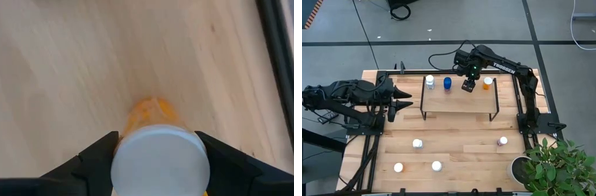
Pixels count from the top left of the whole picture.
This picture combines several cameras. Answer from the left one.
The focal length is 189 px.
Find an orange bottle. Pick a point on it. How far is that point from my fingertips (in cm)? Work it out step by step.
Where the fingertips would meet: at (158, 138), depth: about 10.9 cm
Orange bottle: at (158, 160), depth: about 8.2 cm
Ahead = object depth - fingertip depth = 8.2 - 10.9 = -2.7 cm
Right of the fingertips: about -0.2 cm
Down from the fingertips: about 0.5 cm
Distance = sqrt(ahead^2 + right^2 + down^2) = sqrt((-2.7)^2 + (-0.2)^2 + 0.5^2) = 2.8 cm
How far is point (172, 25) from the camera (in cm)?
26.7
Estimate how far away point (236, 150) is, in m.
0.078
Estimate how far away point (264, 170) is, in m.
0.062
